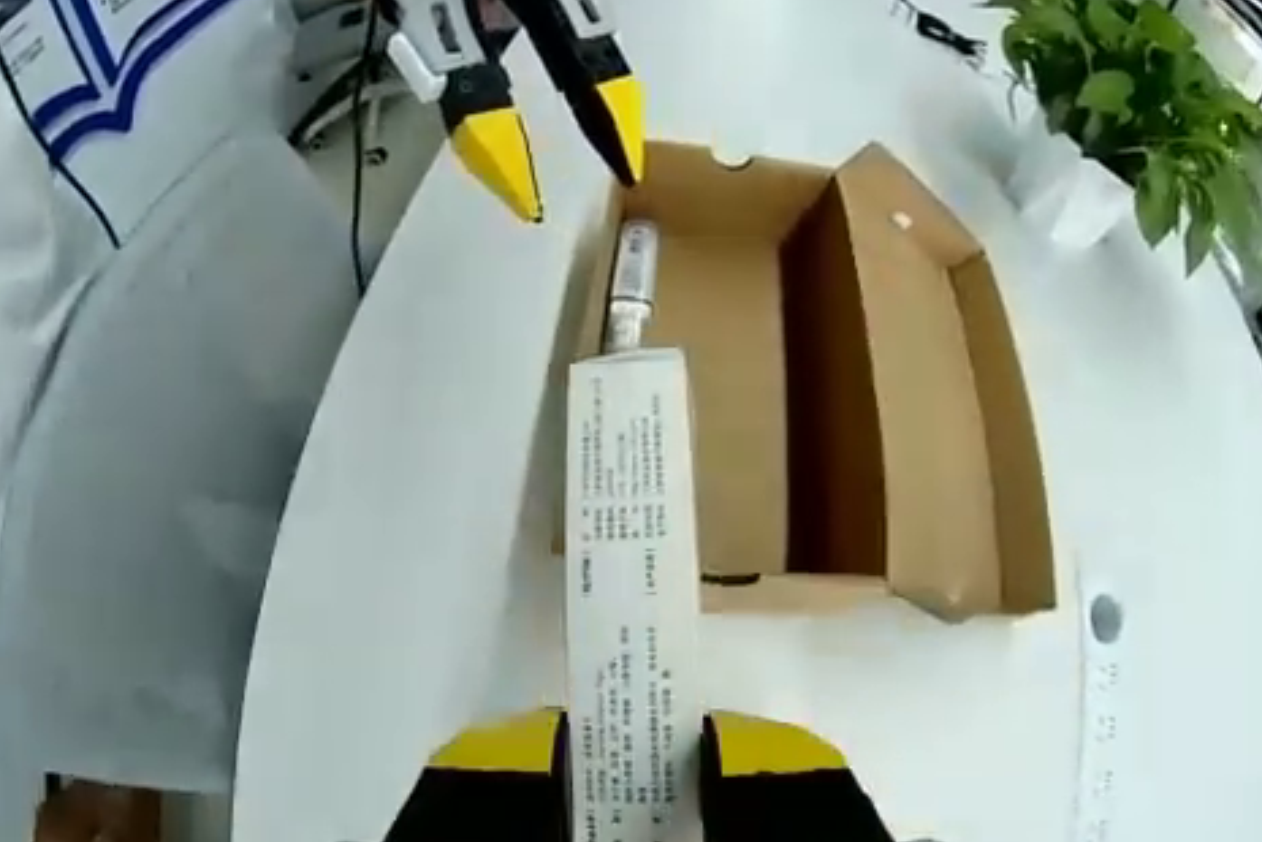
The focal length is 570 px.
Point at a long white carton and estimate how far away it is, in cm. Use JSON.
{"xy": [631, 615], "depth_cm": 11.2}
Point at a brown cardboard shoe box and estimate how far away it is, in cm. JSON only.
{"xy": [867, 446], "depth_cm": 28.3}
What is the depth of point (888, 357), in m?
0.30
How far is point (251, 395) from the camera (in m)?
0.31
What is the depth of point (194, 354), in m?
0.26
